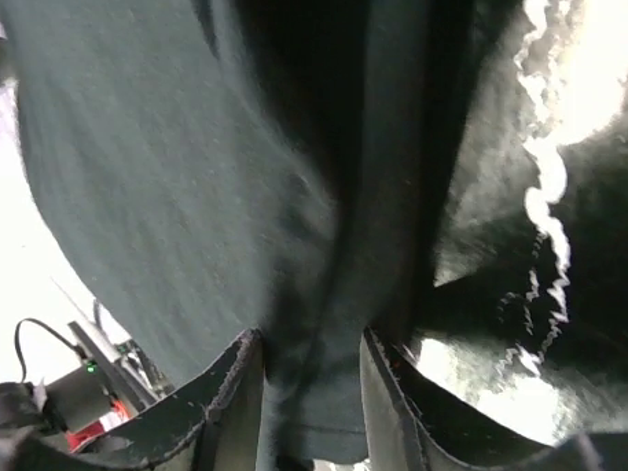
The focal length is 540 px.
**Question:** What's the depth of point (329, 221) in this frame? Tell me briefly.
**Answer:** It's 116 mm away.

**Question:** Of point (565, 328) and point (143, 162), which has the smaller depth? Tell me briefly.
**Answer:** That would be point (565, 328).

**Question:** Depth of point (177, 431) from the viewer? Tell me briefly.
**Answer:** It's 78 mm away.

**Question:** Depth reading at point (573, 273)? Tell me briefly.
**Answer:** Point (573, 273) sits about 100 mm away.

**Question:** Work out how far point (569, 72) is from the camera's viewpoint. Tell me briefly.
**Answer:** Looks like 86 mm.

**Question:** From the viewpoint of this shot, is point (472, 28) under 57 mm away? Reply YES or NO.
**Answer:** NO

